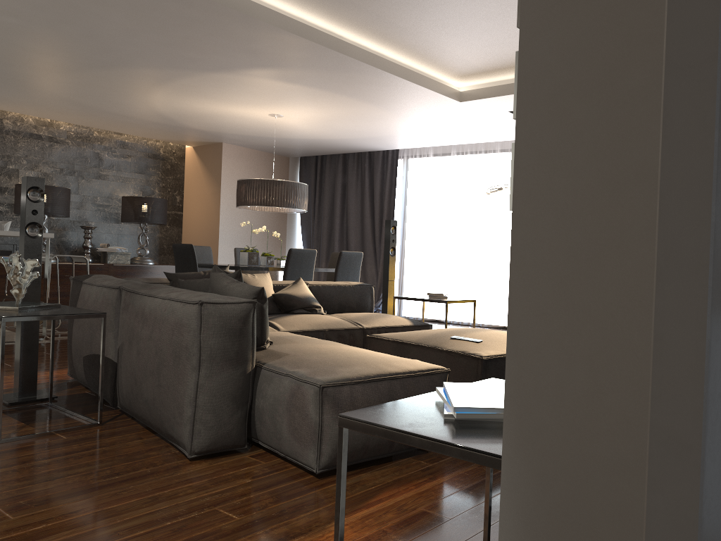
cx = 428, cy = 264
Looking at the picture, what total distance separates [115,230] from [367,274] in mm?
3636

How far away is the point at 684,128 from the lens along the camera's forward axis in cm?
34

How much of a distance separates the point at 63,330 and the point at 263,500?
5.39 m

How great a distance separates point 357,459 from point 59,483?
111 centimetres

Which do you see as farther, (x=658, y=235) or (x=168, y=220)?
(x=168, y=220)

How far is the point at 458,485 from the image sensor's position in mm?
2453

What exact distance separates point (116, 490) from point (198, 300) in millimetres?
778

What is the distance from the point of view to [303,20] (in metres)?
4.73

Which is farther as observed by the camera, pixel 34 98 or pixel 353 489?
pixel 34 98

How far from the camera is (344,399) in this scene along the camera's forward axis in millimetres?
2503

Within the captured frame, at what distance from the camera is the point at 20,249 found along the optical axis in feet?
11.5

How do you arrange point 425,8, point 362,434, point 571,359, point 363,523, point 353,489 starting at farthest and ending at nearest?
point 425,8, point 362,434, point 353,489, point 363,523, point 571,359

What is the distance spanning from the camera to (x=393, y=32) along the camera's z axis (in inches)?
193

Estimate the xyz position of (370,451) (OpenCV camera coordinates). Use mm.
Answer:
(-244, 785, 2602)

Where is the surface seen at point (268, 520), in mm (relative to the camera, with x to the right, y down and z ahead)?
(-533, 850, 2059)

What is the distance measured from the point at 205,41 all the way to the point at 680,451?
16.8 ft

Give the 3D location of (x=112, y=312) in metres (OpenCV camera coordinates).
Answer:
(-1.75, 0.27, 3.42)

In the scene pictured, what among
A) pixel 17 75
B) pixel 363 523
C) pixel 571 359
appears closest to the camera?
pixel 571 359

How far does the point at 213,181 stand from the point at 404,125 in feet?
11.1

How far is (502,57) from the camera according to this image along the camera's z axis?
5390mm

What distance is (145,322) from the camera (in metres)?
2.98

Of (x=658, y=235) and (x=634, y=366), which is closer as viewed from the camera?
(x=658, y=235)

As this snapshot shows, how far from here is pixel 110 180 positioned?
8.72 meters
